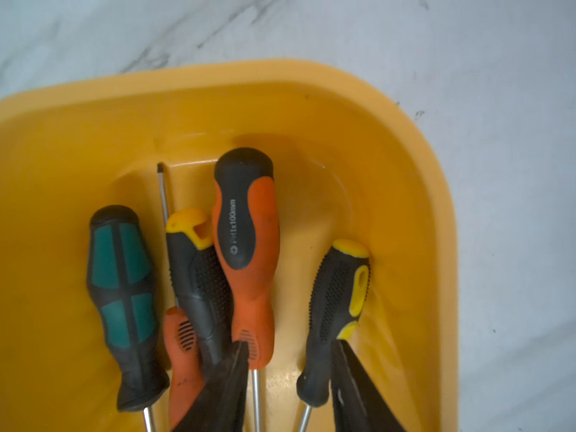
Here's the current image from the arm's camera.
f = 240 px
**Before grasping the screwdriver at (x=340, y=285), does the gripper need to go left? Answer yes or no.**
No

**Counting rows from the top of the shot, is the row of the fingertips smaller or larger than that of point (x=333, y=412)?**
Smaller

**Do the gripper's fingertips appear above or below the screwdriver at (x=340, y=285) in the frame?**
Below

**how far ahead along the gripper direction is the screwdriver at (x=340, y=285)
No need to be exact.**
2 cm

